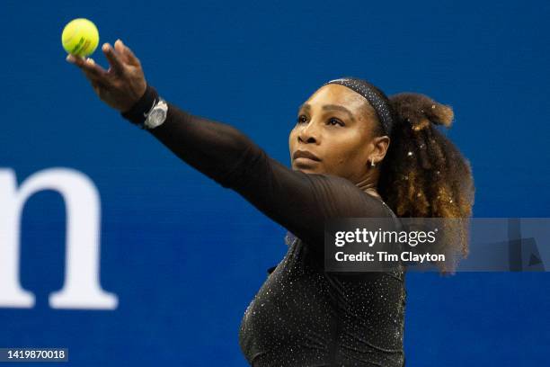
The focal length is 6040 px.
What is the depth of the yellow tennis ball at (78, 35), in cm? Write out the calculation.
Edges: (80, 17), (80, 56)
Real size ≈ 5.6 cm
Size in the image = 56 − 17 = 39 px
Depth = focal length × real size / size in the image = 6040 × 5.6 / 39 = 867.3 cm
